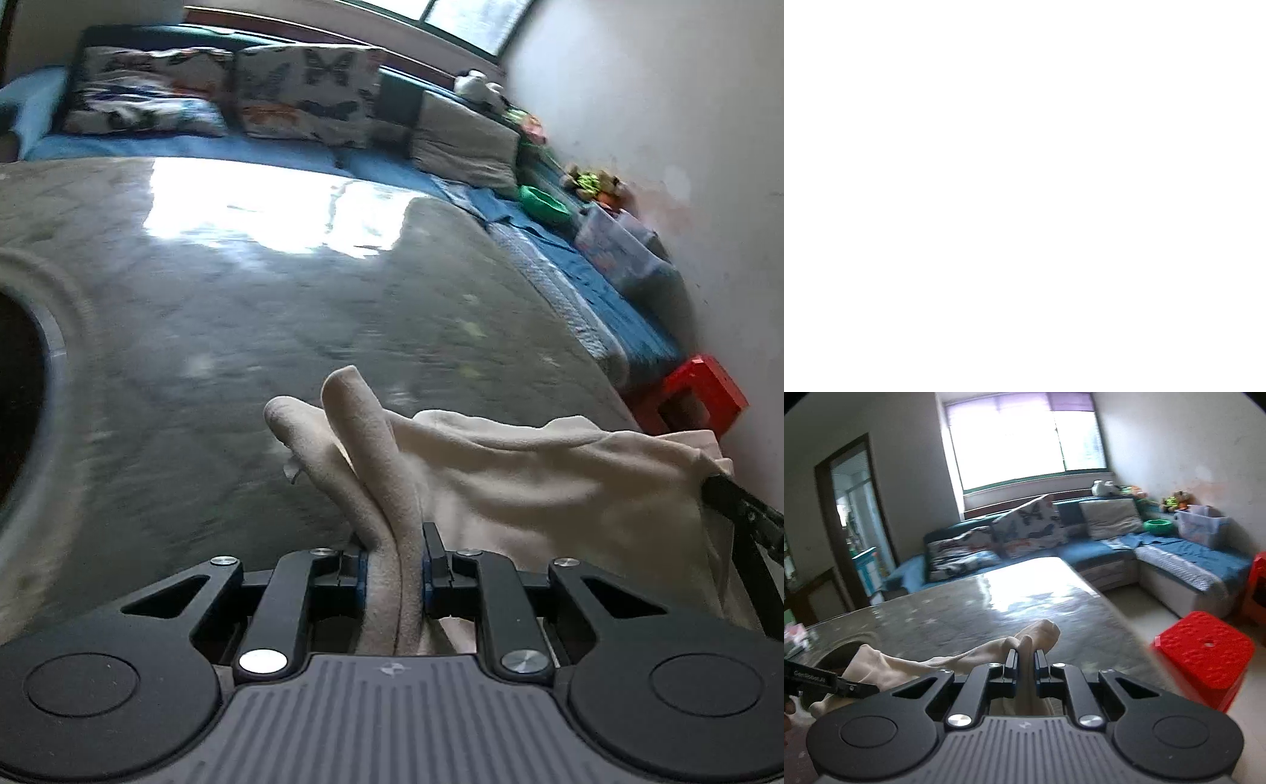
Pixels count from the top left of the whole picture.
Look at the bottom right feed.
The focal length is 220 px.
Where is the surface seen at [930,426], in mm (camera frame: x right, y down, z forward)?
(-875, -1621, 1431)

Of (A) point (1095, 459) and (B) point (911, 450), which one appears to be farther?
(A) point (1095, 459)

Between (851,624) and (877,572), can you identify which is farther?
(877,572)

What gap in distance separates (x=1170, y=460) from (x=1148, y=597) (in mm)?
1330

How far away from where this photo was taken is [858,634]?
17.40 inches

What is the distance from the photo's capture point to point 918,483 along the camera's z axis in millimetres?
1679

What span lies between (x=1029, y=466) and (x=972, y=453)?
713 mm

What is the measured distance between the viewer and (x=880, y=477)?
1.55 meters

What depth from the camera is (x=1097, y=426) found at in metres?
2.15

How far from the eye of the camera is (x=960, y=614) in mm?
431

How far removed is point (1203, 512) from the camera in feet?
3.70

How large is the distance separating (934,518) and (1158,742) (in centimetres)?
217.9

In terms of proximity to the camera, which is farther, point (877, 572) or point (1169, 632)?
point (877, 572)

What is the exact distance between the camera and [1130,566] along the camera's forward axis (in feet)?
4.93

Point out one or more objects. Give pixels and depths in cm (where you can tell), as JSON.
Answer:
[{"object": "wide window", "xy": [1025, 437]}, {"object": "blue corner sofa", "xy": [1100, 548], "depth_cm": 158.2}]

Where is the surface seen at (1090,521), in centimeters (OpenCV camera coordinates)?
(59.0, -74.1, 188.5)

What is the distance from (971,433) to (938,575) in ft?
6.17

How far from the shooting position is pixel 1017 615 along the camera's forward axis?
390 millimetres
